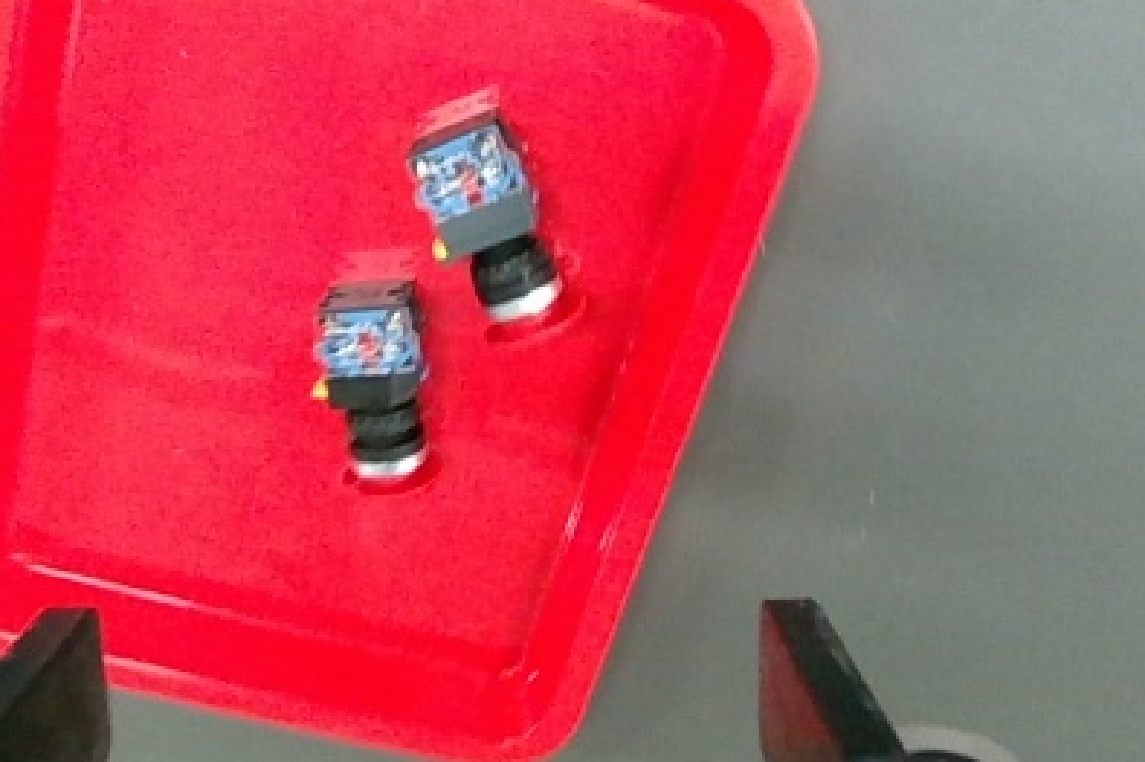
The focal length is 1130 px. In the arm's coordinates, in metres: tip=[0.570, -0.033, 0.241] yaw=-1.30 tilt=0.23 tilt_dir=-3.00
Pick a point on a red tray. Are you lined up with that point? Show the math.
Red tray: pixel (224, 10)
Going straight down, the gripper lands at: (494, 239)
Gap right in the picture ~ -0.089 m
Gap up in the picture ~ 0.072 m
Picture right, in the arm's axes = (cos(yaw), sin(yaw)) = (cos(-1.30), sin(-1.30)) = (0.267, -0.964)
Picture up, in the arm's axes = (-sin(yaw), cos(yaw)) = (0.964, 0.267)
Move = gap right * picture right + gap up * picture up = -0.089 * (0.267, -0.964) + 0.072 * (0.964, 0.267) = (0.046, 0.105) m
New position = tip + move = (0.570, -0.033) + (0.046, 0.105) = (0.616, 0.072) m
Length of the move = sqrt(0.046**2 + 0.105**2) = 0.115 m
Lined up (within 0.02 m)? 0.115 >= 0.02, so no
